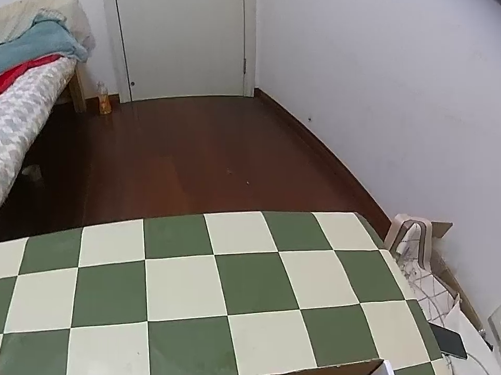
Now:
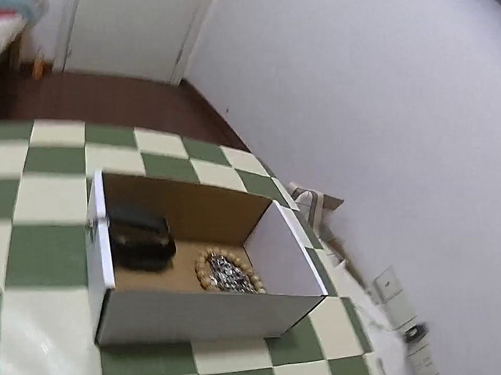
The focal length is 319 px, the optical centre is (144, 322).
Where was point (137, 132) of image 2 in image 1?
[209, 218]
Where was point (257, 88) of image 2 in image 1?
[334, 91]
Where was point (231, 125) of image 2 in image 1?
[318, 137]
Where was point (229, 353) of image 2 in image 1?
out of view
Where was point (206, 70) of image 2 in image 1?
[276, 77]
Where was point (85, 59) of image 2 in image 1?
[150, 86]
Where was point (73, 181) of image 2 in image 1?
[132, 329]
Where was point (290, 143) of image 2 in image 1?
[384, 153]
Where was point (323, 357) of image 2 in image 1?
out of view
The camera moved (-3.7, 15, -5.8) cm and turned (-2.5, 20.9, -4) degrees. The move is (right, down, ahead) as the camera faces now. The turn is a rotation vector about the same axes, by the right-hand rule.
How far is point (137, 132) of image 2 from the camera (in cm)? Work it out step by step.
Match in image 1: (209, 218)
Lens distortion: too large to triangulate
Depth ≈ 43.2 cm
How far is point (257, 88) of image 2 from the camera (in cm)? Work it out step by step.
Match in image 1: (334, 91)
Lens distortion: too large to triangulate
Depth ≈ 119.3 cm
